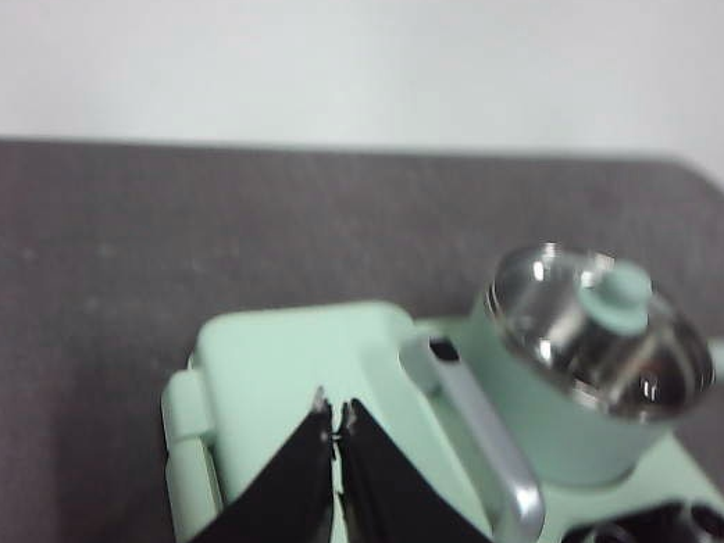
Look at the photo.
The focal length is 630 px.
Q: What side-to-side motion aligns the claw with the lid knob seen at (616, 303)?
A: right by 18.0 cm
Q: From the tips of the fingers, how far forward along the approach axis is the lid knob seen at (616, 303)?
A: about 27.4 cm
